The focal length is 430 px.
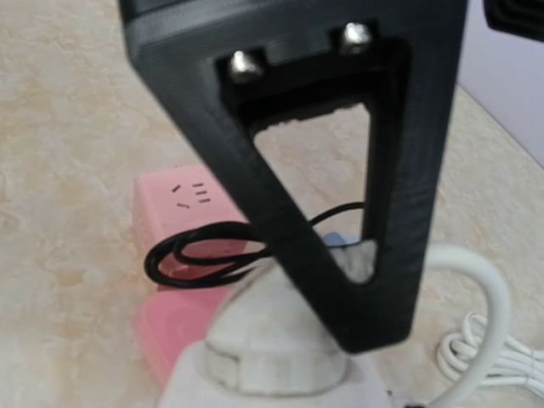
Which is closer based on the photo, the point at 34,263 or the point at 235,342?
the point at 235,342

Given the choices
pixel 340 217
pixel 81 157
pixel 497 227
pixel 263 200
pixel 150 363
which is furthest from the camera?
pixel 497 227

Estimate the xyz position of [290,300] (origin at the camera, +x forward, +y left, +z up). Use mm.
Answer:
(94, -5, -21)

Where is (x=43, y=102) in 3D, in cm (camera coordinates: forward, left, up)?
(35.7, 20.0, 9.1)

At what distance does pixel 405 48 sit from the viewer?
0.248 feet

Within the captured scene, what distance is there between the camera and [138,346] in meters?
0.260

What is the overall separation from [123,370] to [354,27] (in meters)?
0.243

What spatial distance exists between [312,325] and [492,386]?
0.302 metres

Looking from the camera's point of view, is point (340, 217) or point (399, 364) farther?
point (340, 217)

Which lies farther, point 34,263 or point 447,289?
point 447,289

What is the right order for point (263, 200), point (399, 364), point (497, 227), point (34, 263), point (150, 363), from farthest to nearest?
point (497, 227) → point (399, 364) → point (34, 263) → point (150, 363) → point (263, 200)

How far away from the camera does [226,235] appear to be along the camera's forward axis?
0.777 feet

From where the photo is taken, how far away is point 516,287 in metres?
0.383

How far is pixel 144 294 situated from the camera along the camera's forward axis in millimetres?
282

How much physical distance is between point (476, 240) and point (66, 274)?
36.6 centimetres

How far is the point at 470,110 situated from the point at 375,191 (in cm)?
52.5

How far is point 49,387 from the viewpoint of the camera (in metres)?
0.229

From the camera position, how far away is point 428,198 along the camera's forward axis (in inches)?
3.24

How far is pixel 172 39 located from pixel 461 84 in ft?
2.025

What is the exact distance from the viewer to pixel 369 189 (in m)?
0.113

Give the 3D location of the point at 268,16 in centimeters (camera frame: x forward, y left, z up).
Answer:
(7.2, 0.0, 3.3)

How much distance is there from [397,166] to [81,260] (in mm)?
258

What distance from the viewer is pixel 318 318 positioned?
0.290 ft
